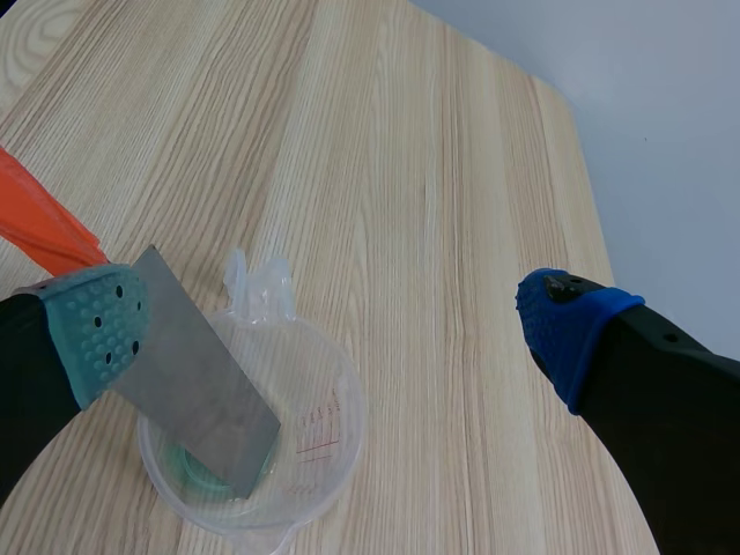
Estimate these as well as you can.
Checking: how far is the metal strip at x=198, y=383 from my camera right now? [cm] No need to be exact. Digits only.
19
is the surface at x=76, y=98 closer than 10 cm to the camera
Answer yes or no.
no
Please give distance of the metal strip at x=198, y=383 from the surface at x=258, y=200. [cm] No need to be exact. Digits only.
19
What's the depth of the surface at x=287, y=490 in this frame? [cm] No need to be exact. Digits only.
26
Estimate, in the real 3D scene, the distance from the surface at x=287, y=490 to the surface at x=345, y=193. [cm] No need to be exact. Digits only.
23
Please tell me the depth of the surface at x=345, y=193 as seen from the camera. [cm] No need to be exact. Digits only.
38
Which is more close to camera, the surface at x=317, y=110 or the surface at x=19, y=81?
surface at x=19, y=81
